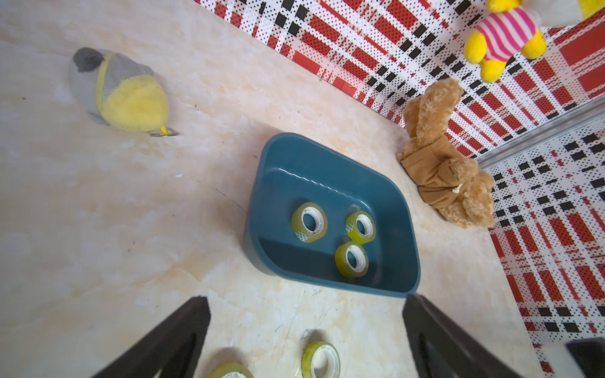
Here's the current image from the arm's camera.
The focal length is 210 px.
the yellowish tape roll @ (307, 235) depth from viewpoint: 27 cm.
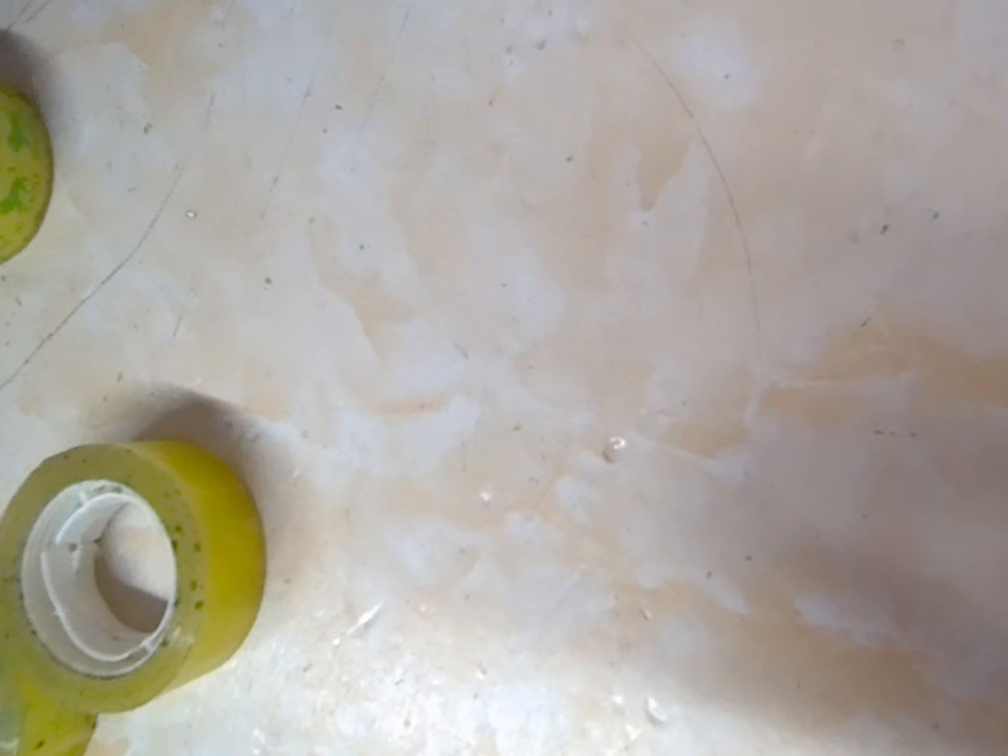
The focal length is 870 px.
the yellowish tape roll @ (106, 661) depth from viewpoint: 17 cm.
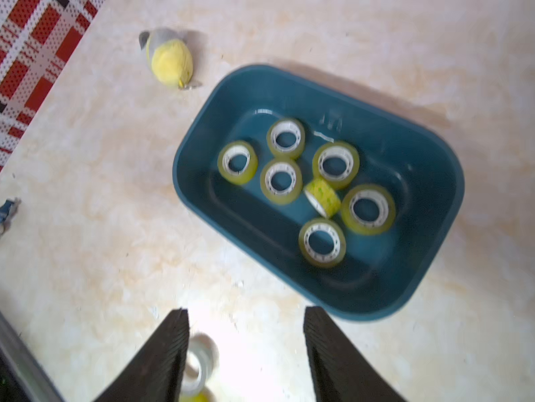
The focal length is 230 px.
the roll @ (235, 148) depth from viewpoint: 29 cm.
